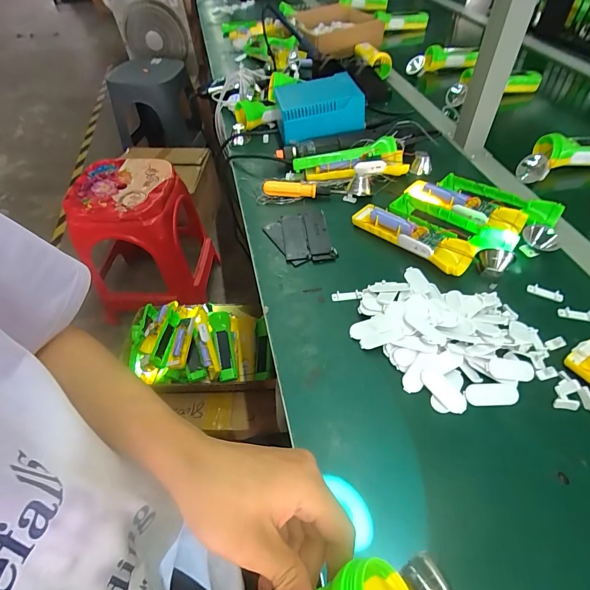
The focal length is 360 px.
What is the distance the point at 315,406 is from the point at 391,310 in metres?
0.14

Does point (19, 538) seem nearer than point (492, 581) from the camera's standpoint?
Yes

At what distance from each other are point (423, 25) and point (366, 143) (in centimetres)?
90.1

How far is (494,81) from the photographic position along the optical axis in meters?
0.57

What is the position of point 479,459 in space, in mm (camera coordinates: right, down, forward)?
(162, 144, 318)

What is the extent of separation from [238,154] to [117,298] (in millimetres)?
901

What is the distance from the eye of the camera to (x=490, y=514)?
0.967 ft

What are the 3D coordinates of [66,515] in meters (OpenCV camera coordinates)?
(-0.126, 0.121, 0.200)

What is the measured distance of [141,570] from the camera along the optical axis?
256 millimetres

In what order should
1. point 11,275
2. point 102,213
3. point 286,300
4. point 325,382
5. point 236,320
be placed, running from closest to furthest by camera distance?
point 11,275
point 325,382
point 286,300
point 236,320
point 102,213

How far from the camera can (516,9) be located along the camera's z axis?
1.551 ft

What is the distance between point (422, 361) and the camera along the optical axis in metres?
0.37

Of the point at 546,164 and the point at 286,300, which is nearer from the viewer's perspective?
the point at 286,300

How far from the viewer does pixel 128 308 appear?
4.371ft

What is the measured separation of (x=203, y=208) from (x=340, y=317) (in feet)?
4.45

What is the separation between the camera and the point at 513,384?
354 mm

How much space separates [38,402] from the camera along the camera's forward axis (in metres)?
0.25

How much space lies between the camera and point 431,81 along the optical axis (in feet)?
3.24

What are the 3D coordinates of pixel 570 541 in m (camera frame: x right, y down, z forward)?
(0.212, 0.189, 0.279)

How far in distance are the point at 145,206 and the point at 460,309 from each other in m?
0.98

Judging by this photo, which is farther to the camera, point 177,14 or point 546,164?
point 177,14

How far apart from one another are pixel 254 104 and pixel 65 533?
715 millimetres

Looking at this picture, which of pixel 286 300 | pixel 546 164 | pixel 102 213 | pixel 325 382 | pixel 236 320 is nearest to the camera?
pixel 325 382
